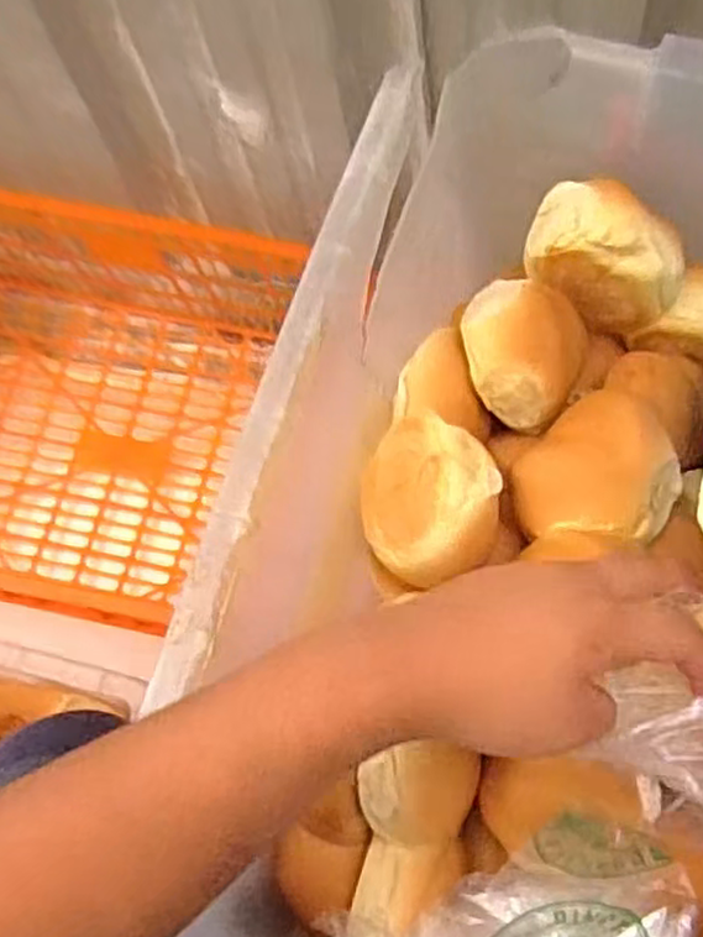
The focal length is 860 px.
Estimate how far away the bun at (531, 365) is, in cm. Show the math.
Endpoints: (526, 277), (526, 434)
Physical span ≈ 8.2 cm
Apparent span = 434 − 277 = 157 px
Distance from the camera = focal length × physical span / apparent span = 860 × 8.2 / 157 = 44.9 cm
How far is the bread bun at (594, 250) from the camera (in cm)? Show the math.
Endpoints: (541, 201), (670, 306)
Physical span ≈ 9.3 cm
Apparent span = √((670 − 541)² + (306 − 201)²) = 166 px
Distance from the camera = focal length × physical span / apparent span = 860 × 9.3 / 166 = 48.2 cm
